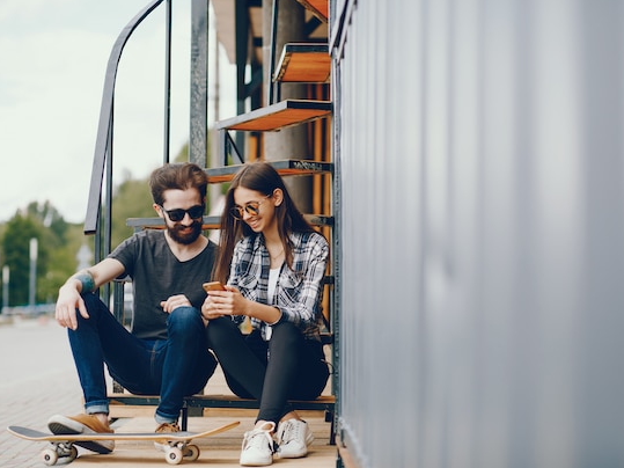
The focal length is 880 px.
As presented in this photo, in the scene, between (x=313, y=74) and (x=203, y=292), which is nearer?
(x=203, y=292)

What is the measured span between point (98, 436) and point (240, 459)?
0.55 metres

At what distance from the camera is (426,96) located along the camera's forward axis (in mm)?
1649

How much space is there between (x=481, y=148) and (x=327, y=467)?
2.10 meters

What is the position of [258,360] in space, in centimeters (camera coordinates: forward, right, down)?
(359, -22, 52)

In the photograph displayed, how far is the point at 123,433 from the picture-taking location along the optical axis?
11.5ft

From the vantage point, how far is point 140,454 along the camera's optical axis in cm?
356

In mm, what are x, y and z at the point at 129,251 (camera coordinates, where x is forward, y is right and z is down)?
(3982, -826, 81)

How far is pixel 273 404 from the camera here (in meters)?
3.30

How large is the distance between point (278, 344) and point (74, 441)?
88cm

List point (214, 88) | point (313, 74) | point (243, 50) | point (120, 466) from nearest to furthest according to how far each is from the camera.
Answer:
point (120, 466) < point (313, 74) < point (243, 50) < point (214, 88)

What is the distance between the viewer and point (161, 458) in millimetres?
3479

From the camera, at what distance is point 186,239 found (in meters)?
3.97

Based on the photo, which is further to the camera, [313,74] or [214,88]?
[214,88]

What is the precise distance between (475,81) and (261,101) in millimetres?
14406

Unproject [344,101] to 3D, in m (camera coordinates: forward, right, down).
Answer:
(3.40, 0.12, -0.51)

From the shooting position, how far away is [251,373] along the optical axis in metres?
3.56

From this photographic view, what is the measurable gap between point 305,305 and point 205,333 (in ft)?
1.40

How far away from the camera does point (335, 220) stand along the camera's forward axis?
3553 mm

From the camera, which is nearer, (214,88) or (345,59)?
(345,59)

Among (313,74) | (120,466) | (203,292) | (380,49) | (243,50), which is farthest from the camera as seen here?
(243,50)

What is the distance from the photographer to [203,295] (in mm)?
3893

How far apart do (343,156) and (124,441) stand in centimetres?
165
